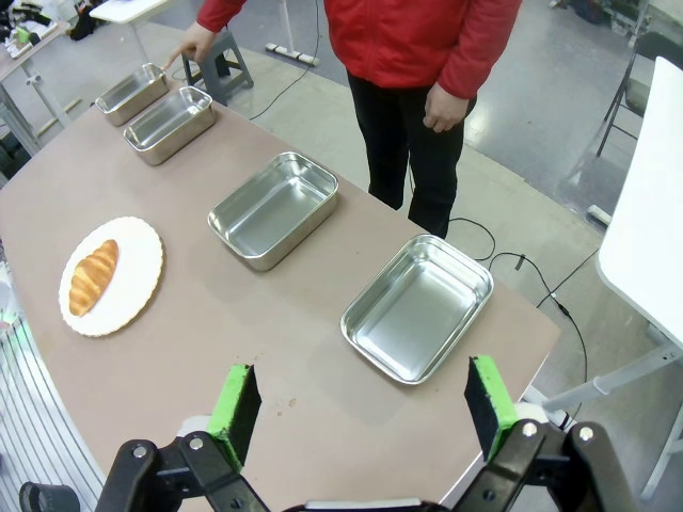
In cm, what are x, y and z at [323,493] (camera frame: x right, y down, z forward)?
(-2.2, 27.3, 40.2)

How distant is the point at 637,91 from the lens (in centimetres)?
142.0

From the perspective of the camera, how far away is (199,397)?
471 mm

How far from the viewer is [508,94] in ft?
6.864

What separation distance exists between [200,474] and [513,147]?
2.122 m

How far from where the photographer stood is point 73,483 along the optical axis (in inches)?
19.84

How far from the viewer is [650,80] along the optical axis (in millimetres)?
2253

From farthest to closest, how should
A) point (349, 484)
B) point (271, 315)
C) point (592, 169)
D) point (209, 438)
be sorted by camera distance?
point (592, 169) > point (271, 315) > point (349, 484) > point (209, 438)

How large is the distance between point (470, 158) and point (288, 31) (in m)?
1.647

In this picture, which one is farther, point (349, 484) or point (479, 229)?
point (479, 229)

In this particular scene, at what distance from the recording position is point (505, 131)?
6.301ft

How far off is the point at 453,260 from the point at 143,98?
795 mm

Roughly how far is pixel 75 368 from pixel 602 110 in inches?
114.21

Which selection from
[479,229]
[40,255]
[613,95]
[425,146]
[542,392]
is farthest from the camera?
[613,95]

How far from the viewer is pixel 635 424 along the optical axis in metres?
1.100

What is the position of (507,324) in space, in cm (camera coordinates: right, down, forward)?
(22.4, 8.3, 48.8)

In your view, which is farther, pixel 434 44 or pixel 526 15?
pixel 526 15

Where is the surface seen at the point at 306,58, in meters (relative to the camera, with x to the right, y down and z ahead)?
(-0.238, -1.380, 2.333)

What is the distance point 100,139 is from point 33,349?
0.517 meters

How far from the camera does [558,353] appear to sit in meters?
1.301

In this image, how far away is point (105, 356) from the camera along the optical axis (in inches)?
19.95

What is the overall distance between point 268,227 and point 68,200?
0.496m

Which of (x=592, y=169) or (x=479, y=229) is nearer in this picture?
(x=479, y=229)
